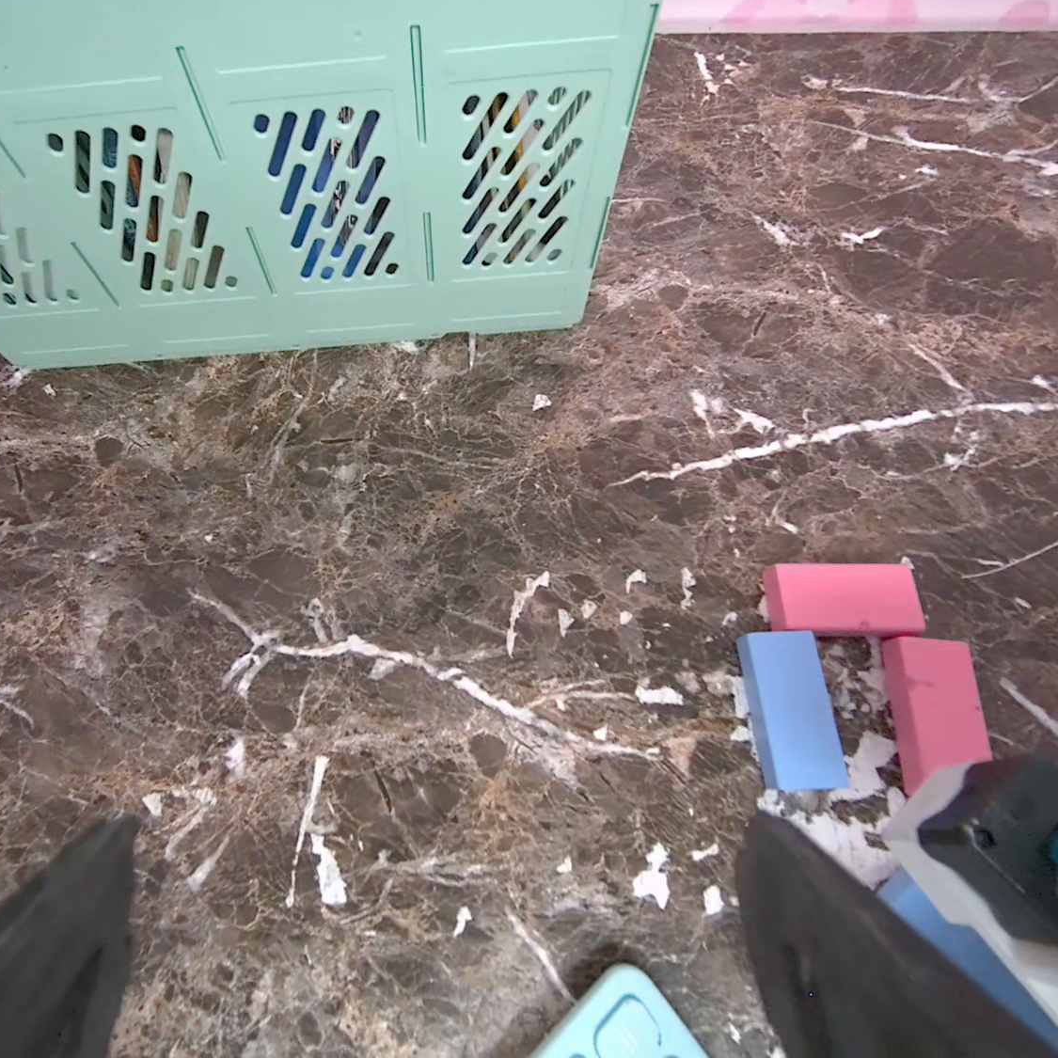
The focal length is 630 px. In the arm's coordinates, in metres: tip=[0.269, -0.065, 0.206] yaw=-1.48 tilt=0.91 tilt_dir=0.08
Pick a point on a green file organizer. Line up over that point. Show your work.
Green file organizer: at (237, 176)
Spot straight below the gripper: (433, 825)
Offset right in the picture ≈ -0.080 m
Offset up in the picture ≈ 0.227 m
Picture right, in the arm's axes = (cos(yaw), sin(yaw)) = (cos(-1.48), sin(-1.48)) = (0.091, -0.996)
Picture up, in the arm's axes = (-sin(yaw), cos(yaw)) = (0.996, 0.091)
Move = offset right * picture right + offset up * picture up = -0.080 * (0.091, -0.996) + 0.227 * (0.996, 0.091) = (0.219, 0.100) m
Target = tip + move = (0.269, -0.065) + (0.219, 0.100) = (0.488, 0.035) m
Length of the move = sqrt(0.219^2 + 0.100^2) = 0.241 m
Lined up to begin with (within 0.02 m)? 0.241 >= 0.02, so no
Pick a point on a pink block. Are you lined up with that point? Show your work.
Pink block: at (844, 599)
Spot straight below the gripper: (433, 825)
Offset right in the picture ≈ 0.184 m
Offset up in the picture ≈ 0.084 m
Picture right, in the arm's axes = (cos(yaw), sin(yaw)) = (cos(-1.48), sin(-1.48)) = (0.091, -0.996)
Picture up, in the arm's axes = (-sin(yaw), cos(yaw)) = (0.996, 0.091)
Move = offset right * picture right + offset up * picture up = 0.184 * (0.091, -0.996) + 0.084 * (0.996, 0.091) = (0.100, -0.176) m
Target = tip + move = (0.269, -0.065) + (0.100, -0.176) = (0.369, -0.241) m
Length of the move = sqrt(0.100^2 + (-0.176)^2) = 0.202 m
Lined up (within 0.02 m)? 0.202 >= 0.02, so no
